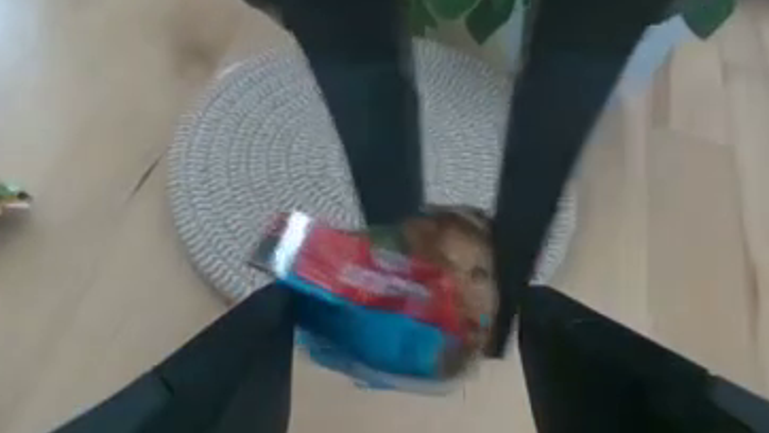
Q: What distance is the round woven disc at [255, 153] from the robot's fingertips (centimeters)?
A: About 23.6 cm
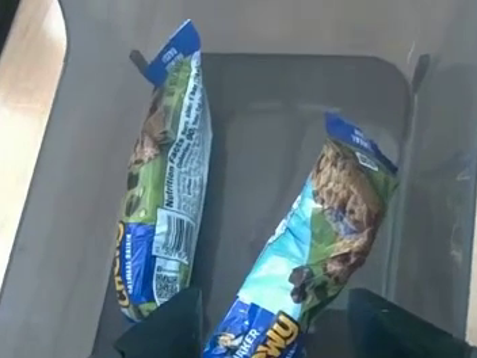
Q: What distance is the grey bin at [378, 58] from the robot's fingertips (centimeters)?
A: About 13.8 cm
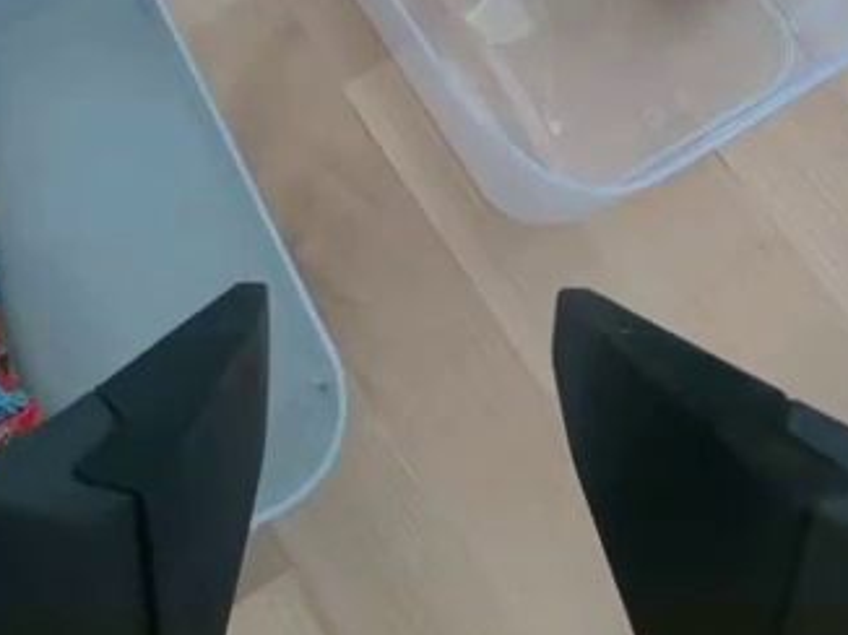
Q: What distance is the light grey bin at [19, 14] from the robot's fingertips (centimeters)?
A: About 23.9 cm
